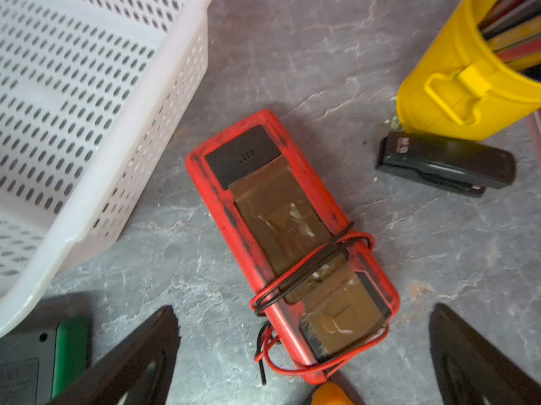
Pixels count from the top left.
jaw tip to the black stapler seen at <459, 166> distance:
181 millimetres.
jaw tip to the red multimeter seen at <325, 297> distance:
100 millimetres.
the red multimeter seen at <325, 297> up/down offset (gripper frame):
Down: 71 millimetres.
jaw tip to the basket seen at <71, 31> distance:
351 millimetres.
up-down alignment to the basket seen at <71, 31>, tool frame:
Up: 91 millimetres.
